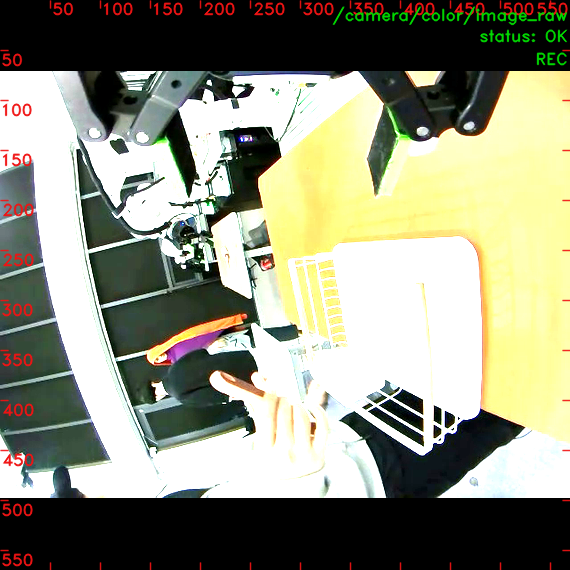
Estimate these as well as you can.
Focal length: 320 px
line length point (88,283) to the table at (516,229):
4.90 m.
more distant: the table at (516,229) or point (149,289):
Point (149,289).
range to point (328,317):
0.92 m.
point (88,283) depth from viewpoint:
4.09 m.
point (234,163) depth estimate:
2.04 m.
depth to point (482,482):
1.37 m.
